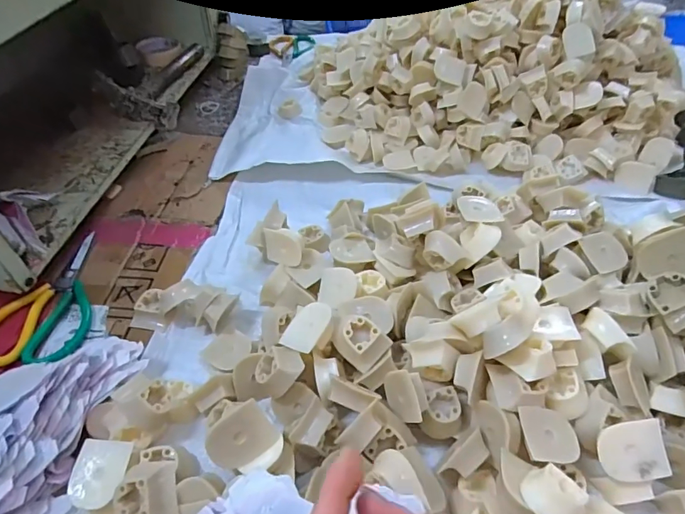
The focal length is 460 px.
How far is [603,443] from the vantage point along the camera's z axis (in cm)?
34.9

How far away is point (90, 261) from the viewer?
0.566 m

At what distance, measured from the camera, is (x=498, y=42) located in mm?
660

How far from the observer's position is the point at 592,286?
0.429 meters

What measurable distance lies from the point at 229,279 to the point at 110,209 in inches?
8.85

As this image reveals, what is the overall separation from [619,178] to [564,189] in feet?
0.750

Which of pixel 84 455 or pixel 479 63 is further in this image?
pixel 479 63

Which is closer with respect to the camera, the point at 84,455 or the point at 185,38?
the point at 84,455

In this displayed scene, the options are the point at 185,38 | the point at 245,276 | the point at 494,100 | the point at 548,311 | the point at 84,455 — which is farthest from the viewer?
the point at 185,38

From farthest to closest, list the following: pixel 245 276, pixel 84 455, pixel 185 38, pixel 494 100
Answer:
pixel 185 38 → pixel 494 100 → pixel 245 276 → pixel 84 455

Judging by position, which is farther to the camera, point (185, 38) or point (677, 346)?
point (185, 38)

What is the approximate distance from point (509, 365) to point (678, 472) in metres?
0.161

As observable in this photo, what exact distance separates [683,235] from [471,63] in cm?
41.0

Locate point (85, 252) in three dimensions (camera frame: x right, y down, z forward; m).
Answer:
(-0.324, -0.006, 0.576)

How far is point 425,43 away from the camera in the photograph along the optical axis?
702 millimetres

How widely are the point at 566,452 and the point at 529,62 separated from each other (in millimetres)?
564

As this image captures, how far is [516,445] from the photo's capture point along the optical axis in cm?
35.7

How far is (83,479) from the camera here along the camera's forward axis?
1.176ft

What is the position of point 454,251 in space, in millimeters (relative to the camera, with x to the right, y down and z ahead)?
(113, -6, 462)

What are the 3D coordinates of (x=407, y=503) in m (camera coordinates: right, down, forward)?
(0.043, 0.162, 0.300)

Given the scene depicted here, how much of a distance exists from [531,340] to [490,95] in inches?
16.71

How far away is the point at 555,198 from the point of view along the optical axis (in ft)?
1.678

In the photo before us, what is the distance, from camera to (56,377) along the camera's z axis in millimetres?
386
